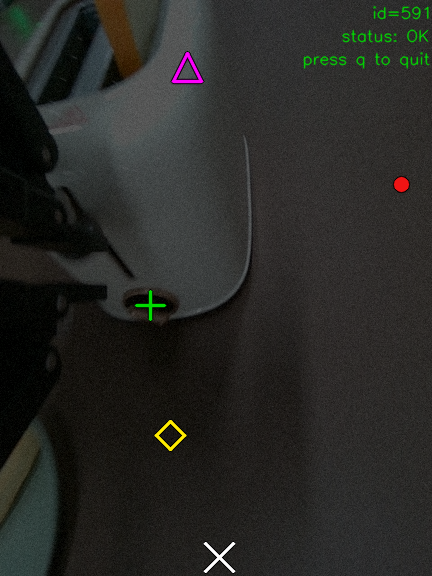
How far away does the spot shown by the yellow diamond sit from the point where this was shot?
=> About 23.9 cm.
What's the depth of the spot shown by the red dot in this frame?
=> Depth: 29.7 cm.
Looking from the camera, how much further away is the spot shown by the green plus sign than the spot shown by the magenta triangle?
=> About 6.8 cm further away.
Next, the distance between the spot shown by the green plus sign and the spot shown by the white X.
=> Looks like 15.7 cm.
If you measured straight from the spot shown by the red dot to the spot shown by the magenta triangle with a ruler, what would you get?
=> About 21.6 cm.
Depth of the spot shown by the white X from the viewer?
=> It's about 19.9 cm away.
